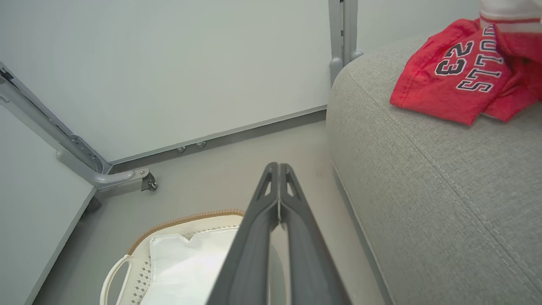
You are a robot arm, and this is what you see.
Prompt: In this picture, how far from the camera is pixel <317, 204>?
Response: 0.559 m, roughly.

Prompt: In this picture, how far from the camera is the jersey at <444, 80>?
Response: 0.205 m, roughly.

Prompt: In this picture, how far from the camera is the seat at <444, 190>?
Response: 0.189 m, roughly.

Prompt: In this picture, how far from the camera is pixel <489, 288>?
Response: 0.145 m, roughly.

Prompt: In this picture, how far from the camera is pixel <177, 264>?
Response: 0.468 m, roughly.

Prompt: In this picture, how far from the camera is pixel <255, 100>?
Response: 0.715 m, roughly.

